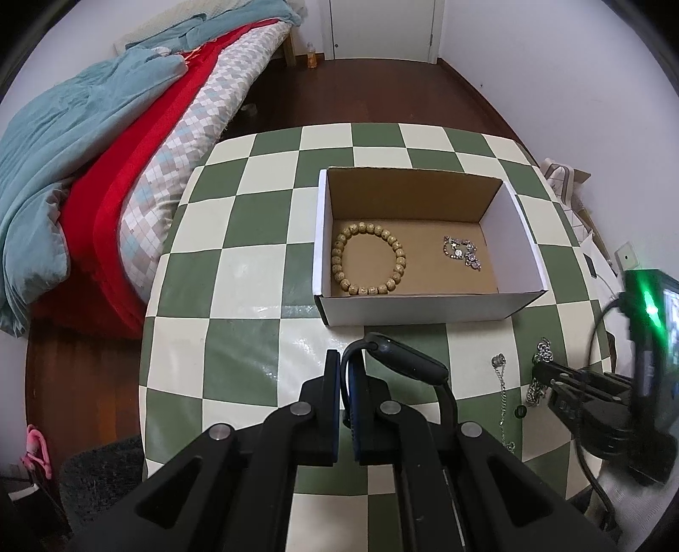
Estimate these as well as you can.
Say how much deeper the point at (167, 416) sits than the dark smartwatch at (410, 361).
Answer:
94 mm.
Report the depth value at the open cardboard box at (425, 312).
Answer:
197 mm.
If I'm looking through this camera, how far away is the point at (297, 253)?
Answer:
262 mm.
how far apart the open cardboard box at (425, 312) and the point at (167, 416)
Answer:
266 mm.
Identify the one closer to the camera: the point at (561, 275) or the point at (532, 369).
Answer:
The point at (532, 369).
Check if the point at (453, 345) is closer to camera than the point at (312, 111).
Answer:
Yep.
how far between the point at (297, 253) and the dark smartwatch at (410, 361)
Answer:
189 mm.
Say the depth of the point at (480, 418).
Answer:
190 mm.
